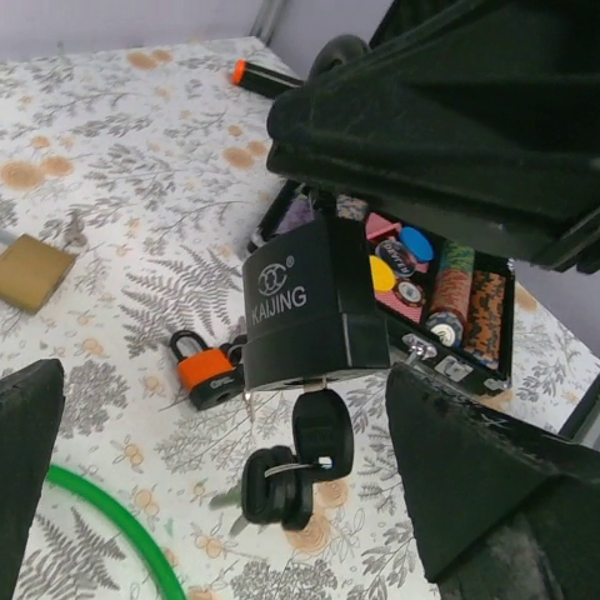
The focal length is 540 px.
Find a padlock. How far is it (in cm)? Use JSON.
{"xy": [24, 275], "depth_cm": 44.2}
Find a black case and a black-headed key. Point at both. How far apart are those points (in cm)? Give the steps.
Black case: at (484, 381), depth ≈ 53.3 cm
Black-headed key: at (323, 428), depth ≈ 15.4 cm
Offset in the image plane ≈ 23.2 cm
Depth offset = 53.3 - 15.4 = 37.9 cm
Total distance = sqrt(offset in the image plane^2 + depth offset^2) = sqrt(23.2^2 + 37.9^2) = 44.4 cm
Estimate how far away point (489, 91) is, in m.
0.12
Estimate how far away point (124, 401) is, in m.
0.42
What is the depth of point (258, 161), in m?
0.67
